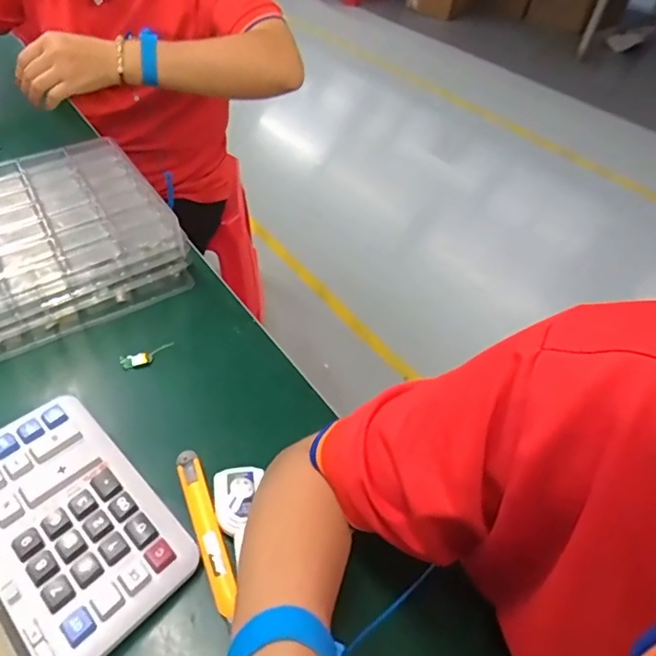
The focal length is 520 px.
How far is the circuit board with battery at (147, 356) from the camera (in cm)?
51.0
